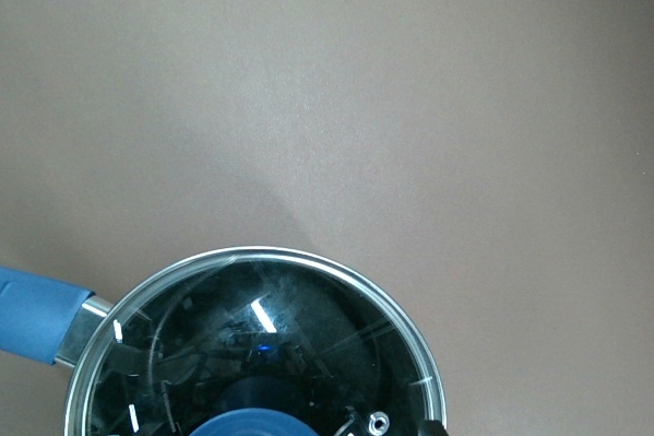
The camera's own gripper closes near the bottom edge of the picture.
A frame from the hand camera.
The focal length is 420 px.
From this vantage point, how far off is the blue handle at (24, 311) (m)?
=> 0.184 m
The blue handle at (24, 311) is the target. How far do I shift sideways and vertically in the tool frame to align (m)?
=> 0.120 m left, 0.041 m up
